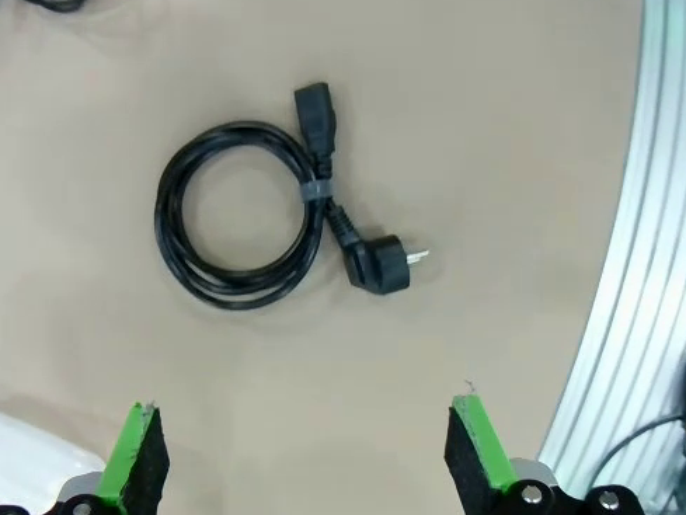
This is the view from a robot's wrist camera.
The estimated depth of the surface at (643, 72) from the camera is 18 inches.
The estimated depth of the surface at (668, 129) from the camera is 18 inches.
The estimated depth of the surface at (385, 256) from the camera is 12 inches.
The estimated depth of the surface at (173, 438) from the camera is 15 inches.
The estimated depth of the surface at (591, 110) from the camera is 13 inches.
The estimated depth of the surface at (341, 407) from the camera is 15 inches.
